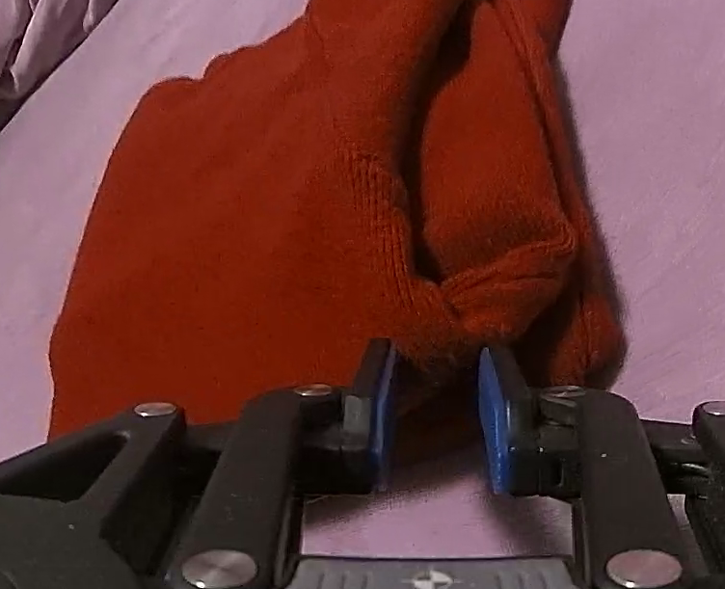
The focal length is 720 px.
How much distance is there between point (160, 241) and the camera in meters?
0.269

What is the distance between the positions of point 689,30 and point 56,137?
0.750 meters

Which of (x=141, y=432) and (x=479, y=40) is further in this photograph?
(x=479, y=40)

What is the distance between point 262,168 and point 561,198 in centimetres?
10.5

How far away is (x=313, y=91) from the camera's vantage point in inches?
9.64

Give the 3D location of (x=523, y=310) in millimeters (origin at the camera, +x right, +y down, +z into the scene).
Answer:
(38, 4, 168)

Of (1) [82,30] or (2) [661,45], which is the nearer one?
(2) [661,45]

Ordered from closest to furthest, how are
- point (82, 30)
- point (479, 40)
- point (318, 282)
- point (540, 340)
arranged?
1. point (540, 340)
2. point (318, 282)
3. point (479, 40)
4. point (82, 30)

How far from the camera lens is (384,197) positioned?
18.7cm

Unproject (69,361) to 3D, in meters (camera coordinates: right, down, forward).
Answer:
(-0.121, 0.031, 0.280)

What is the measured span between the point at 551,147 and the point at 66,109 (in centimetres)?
76.1

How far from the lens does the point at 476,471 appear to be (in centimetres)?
18.8

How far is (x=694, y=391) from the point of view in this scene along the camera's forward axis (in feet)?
0.504

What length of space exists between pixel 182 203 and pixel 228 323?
75 millimetres

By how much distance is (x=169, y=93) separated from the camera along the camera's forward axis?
1.224 feet

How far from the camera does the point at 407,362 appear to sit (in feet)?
0.569

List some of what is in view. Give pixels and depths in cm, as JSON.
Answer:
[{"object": "garment", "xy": [270, 191], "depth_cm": 22.8}]

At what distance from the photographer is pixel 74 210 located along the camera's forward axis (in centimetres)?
58.5
